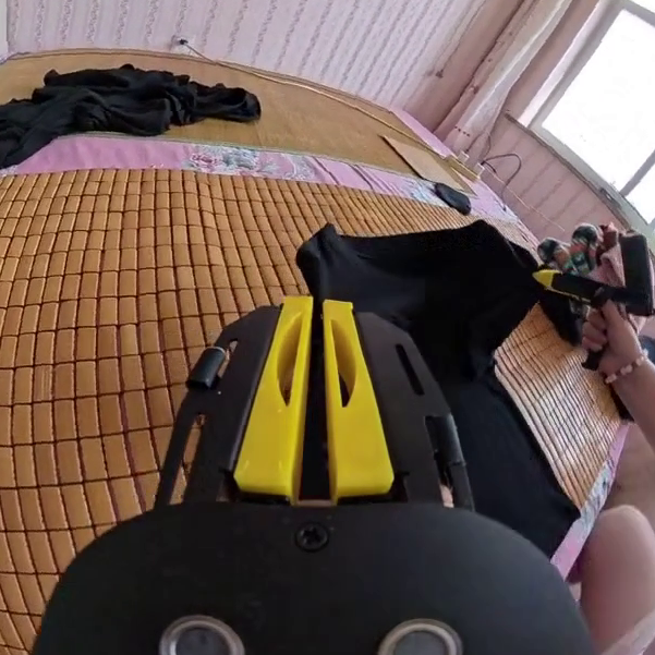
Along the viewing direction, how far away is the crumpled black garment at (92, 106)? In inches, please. 14.2
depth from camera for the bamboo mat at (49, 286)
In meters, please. 0.247
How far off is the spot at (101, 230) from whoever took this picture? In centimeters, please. 31.3
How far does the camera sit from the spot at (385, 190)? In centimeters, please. 70.1
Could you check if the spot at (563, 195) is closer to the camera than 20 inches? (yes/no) No.
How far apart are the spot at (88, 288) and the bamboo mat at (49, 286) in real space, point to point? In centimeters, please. 4.9
